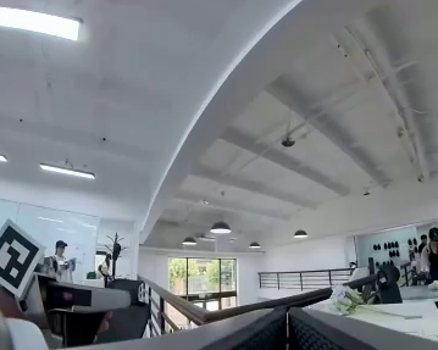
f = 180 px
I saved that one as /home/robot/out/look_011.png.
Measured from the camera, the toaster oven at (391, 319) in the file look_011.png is 0.24 m away.
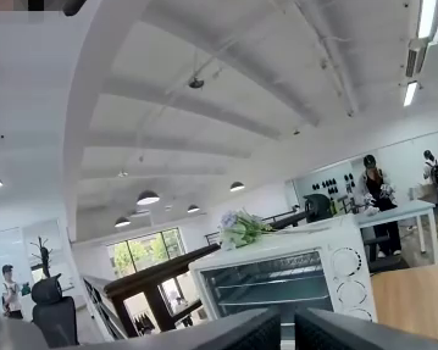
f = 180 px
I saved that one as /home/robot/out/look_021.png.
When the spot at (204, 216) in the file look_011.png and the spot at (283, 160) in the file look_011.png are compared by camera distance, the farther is the spot at (204, 216) in the file look_011.png.
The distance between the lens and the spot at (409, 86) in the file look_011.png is 1.72 m.
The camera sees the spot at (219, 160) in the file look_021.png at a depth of 7.26 m.
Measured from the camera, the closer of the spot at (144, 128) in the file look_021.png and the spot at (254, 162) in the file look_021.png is the spot at (144, 128) in the file look_021.png.
